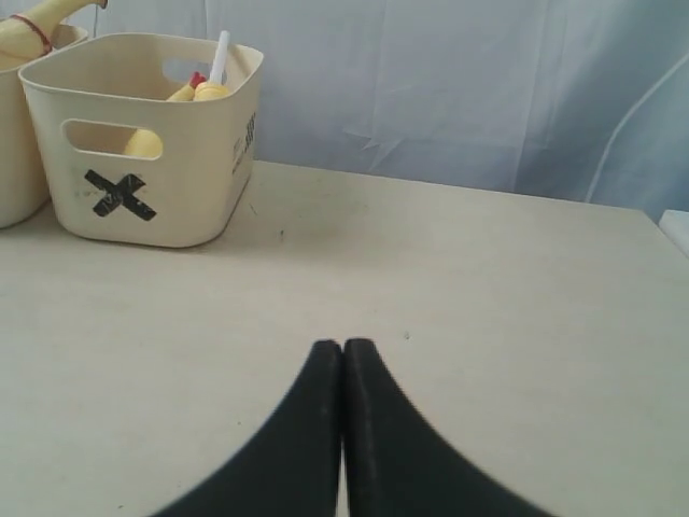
Q1. If I'm looking through this camera, how far away is point (648, 475)? Measure in cm.
A1. 33.4 cm

Q2. If I'm looking through this camera, how far away is point (584, 345)? Measure in cm.
A2. 43.9 cm

Q3. If I'm looking through this camera, how far away is point (538, 431)? Measure in cm.
A3. 35.5 cm

Q4. If I'm looking through this camera, how far away is point (323, 414)? Measure in cm.
A4. 8.5 cm

Q5. If I'm looking through this camera, how far away is point (577, 120)? Measure in cm.
A5. 74.8 cm

Q6. If I'm looking through this camera, how far away is point (34, 353)? Measure in cm.
A6. 36.4 cm

Q7. What is the distance between the camera and point (184, 478)? Measure in cm.
A7. 29.8 cm

